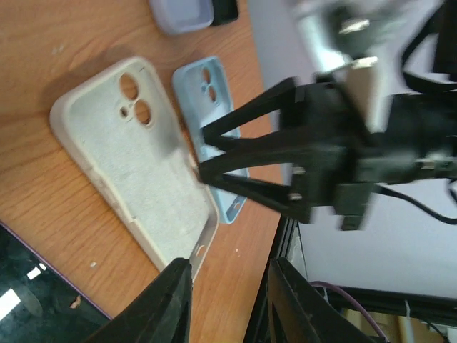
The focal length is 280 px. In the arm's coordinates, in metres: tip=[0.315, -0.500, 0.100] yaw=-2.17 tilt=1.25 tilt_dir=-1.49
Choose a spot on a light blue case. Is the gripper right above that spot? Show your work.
Light blue case: pixel (201, 85)
Where the gripper would land: (62, 262)
Gap right in the image ≈ 0.107 m
Gap up in the image ≈ 0.141 m
Image right, in the arm's axes = (cos(yaw), sin(yaw)) = (cos(-2.17), sin(-2.17)) = (-0.564, -0.826)
Image up, in the arm's axes = (-sin(yaw), cos(yaw)) = (0.826, -0.564)
Move = gap right × image right + gap up × image up = 0.107 × (-0.564, -0.826) + 0.141 × (0.826, -0.564) = (0.056, -0.168) m
New position = tip + move = (0.315, -0.500) + (0.056, -0.168) = (0.371, -0.668) m
Distance to move = √(0.056² + (-0.168)²) = 0.177 m
Lined up (within 0.02 m)? 0.177 ≥ 0.02, so no
